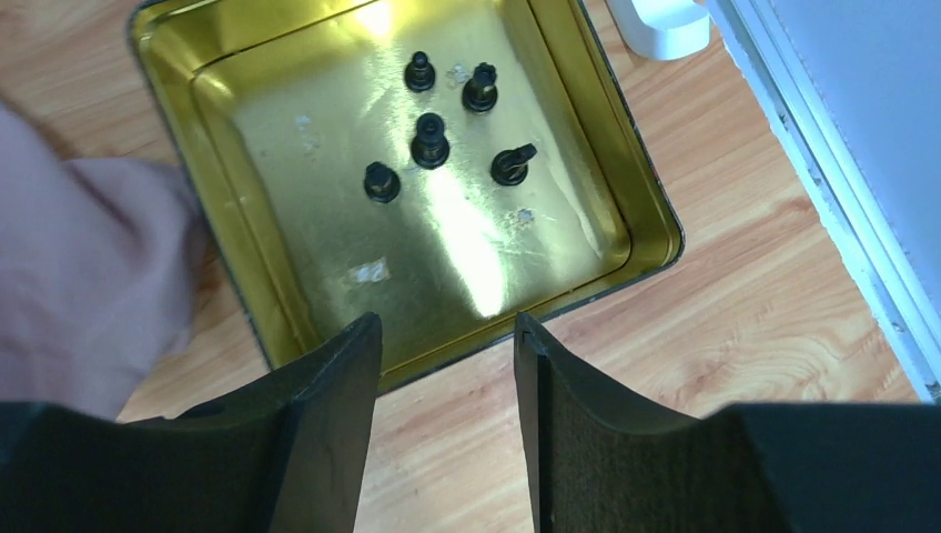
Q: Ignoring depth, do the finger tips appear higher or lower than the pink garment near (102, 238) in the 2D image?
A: The finger tips are lower in the 2D image.
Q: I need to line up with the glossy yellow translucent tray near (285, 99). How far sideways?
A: About 0.081 m to the left.
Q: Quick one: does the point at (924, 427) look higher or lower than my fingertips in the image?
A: In the image, the point at (924, 427) appears lower than the fingertips.
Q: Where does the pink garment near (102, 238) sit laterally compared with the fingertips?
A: Something like 0.131 m to the left.
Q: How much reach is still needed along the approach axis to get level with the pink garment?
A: Estimated 0.040 m.
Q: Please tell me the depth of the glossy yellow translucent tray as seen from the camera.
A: Looks like 0.228 m.
